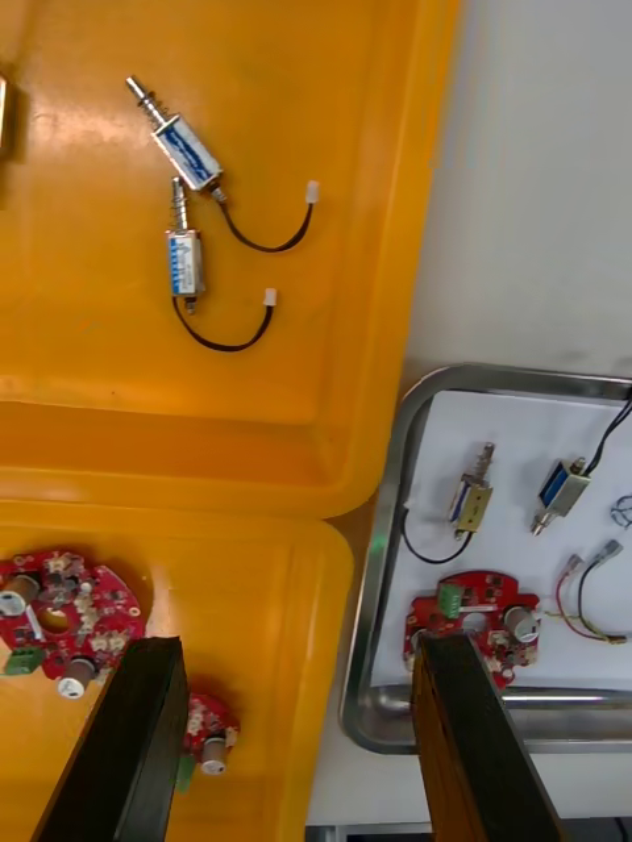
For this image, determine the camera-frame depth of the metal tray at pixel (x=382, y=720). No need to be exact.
13 in.
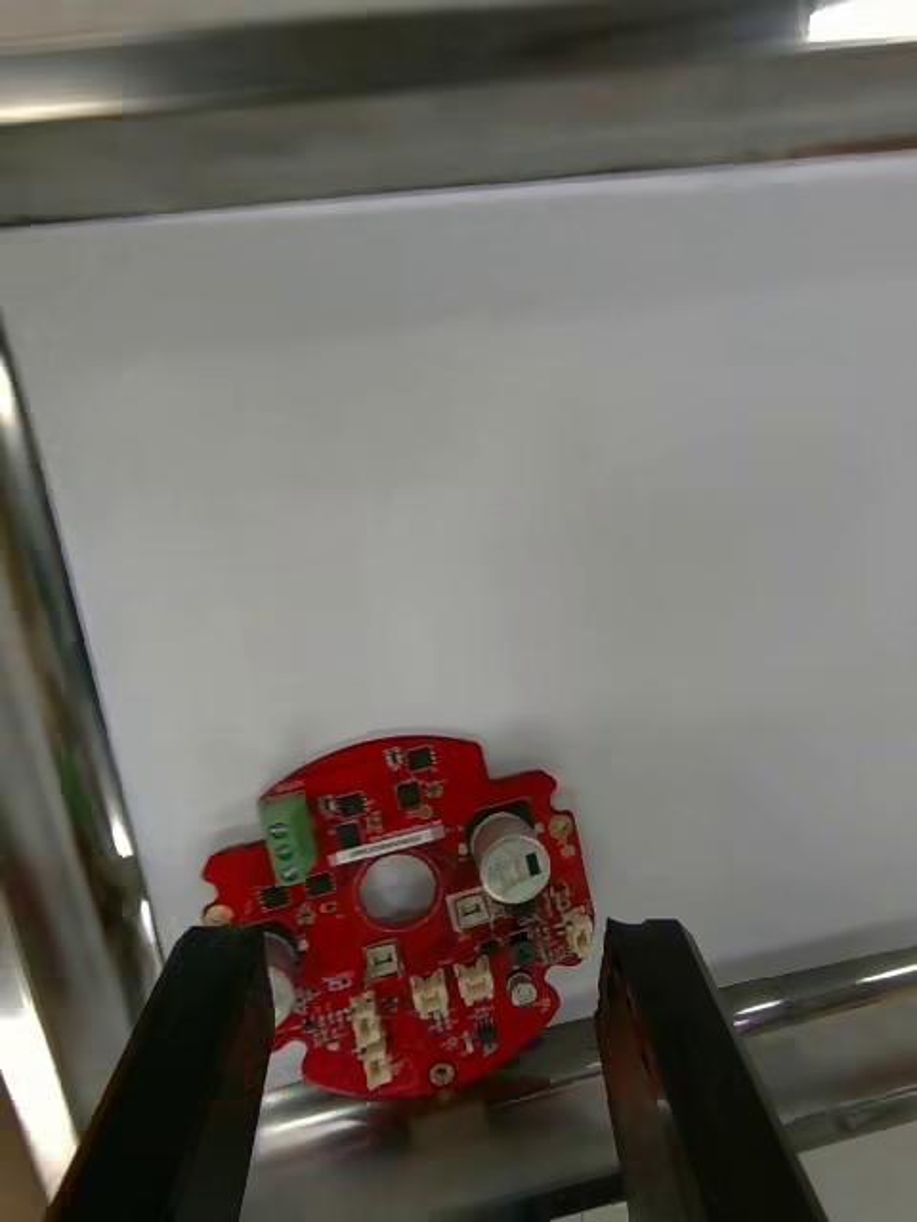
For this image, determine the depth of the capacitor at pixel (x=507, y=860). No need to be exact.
7 in.
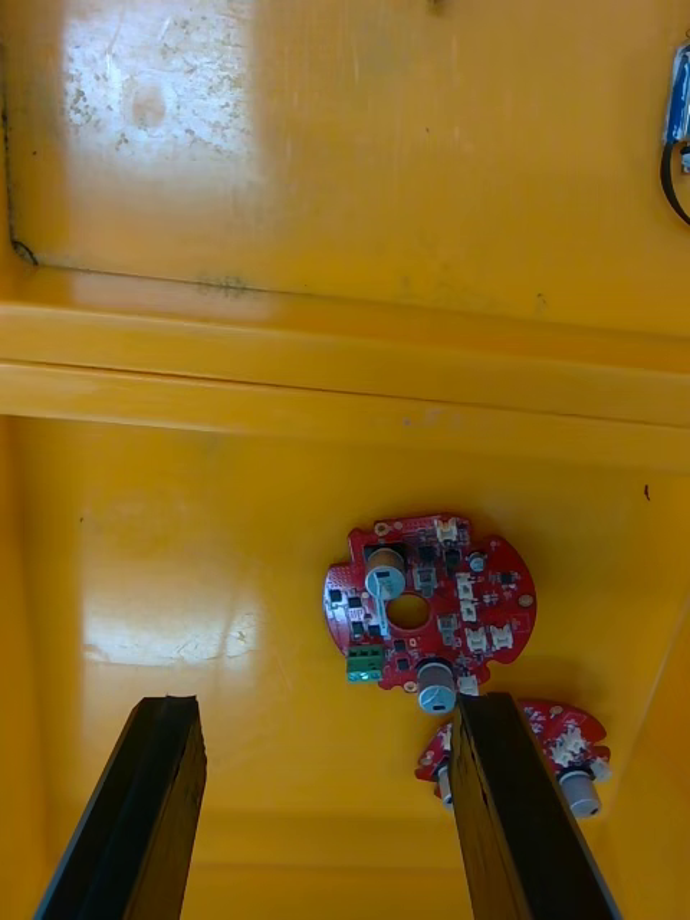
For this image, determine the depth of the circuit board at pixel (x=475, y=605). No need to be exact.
9 in.
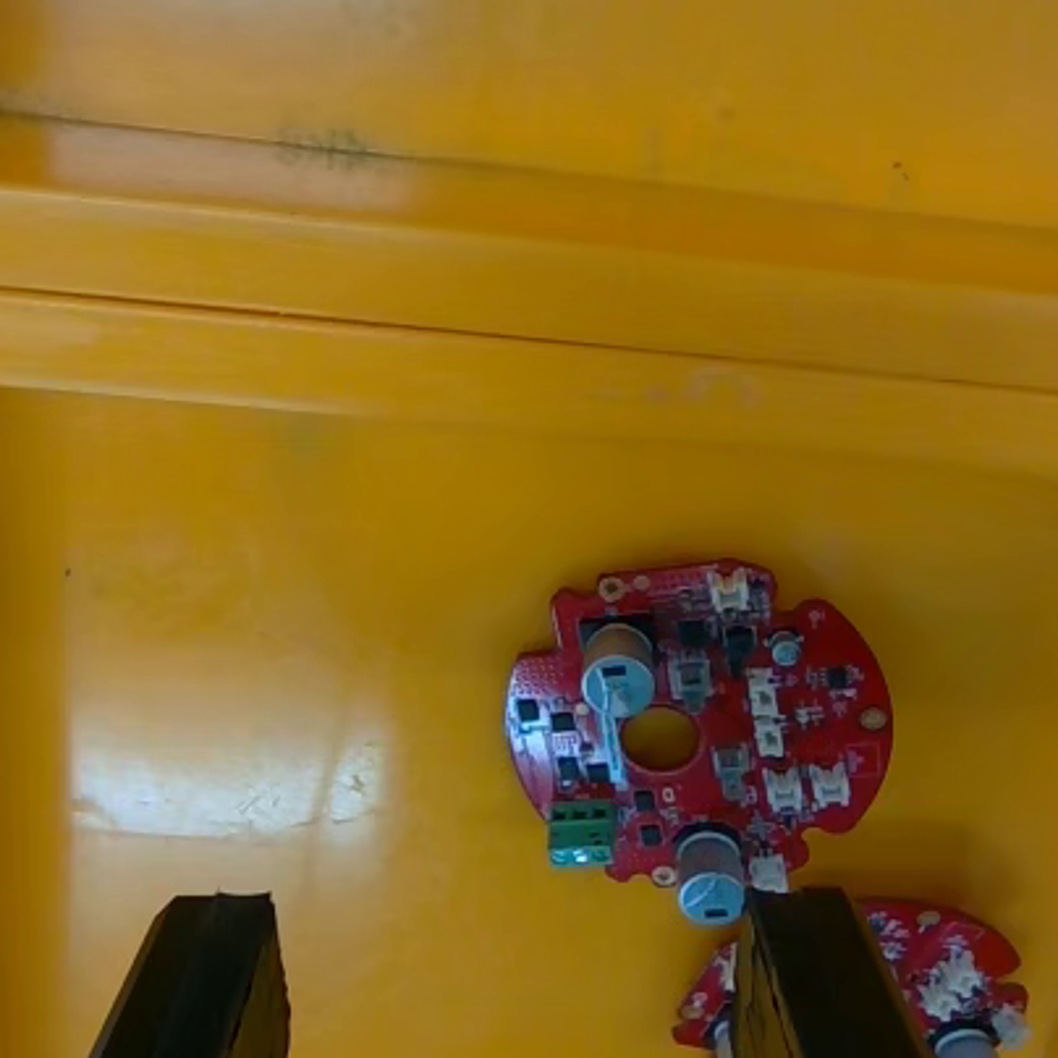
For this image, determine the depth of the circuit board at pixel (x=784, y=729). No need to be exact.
10 in.
